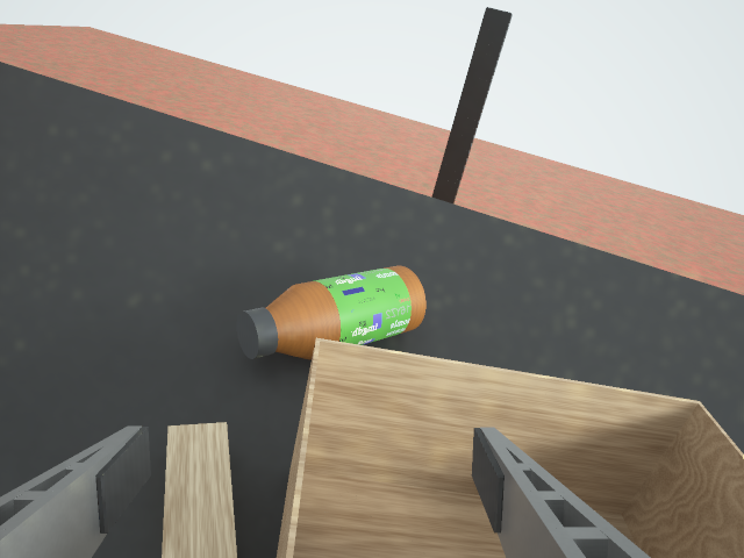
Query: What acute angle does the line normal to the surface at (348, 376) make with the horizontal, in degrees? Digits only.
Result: 0
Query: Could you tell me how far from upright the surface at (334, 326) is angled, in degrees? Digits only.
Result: 24
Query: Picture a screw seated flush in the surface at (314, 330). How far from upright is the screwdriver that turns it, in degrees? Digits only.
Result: 69
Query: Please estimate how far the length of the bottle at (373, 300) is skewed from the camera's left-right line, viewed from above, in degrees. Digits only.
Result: 38
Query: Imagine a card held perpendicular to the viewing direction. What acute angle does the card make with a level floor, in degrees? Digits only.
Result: 62
